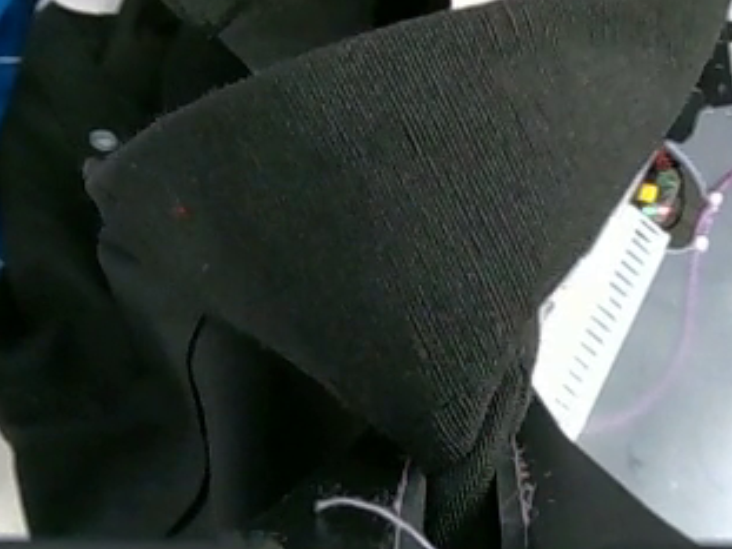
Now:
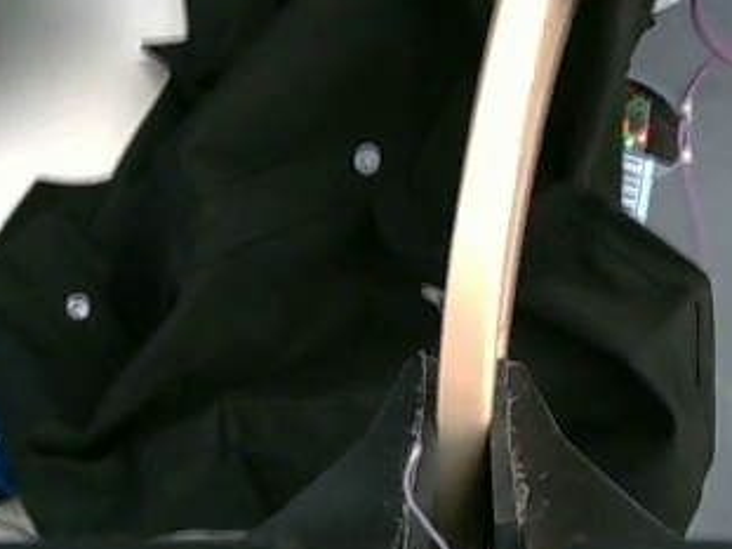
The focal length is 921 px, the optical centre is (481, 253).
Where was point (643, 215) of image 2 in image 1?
[645, 285]
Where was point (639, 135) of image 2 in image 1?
[662, 206]
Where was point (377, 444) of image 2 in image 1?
on the gripper
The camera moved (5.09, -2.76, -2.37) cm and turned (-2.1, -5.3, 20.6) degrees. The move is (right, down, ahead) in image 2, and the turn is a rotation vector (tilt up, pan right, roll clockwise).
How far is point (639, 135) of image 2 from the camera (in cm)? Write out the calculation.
Match in image 1: (662, 206)
Lens distortion: small
With the camera's turn undone = (662, 206) rotated by (2.1, 5.3, -20.6) degrees = (716, 94)
Parallax in x = 716 - 639 = 77 px
Pixels from centre = 716 - 481 = 235 px
Depth = (focal length · move right - pixels from centre · move ahead) / parallax = (921 · 5.09 - 235 · (-2.37)) / 77 = (4687.89 - (-556.95)) / 77 = 5244.84 / 77 = 68.1 cm
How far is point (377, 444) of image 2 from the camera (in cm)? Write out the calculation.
Match in image 1: it moves with the camera, so can't triangulate
Depth ≈ 10.2 cm
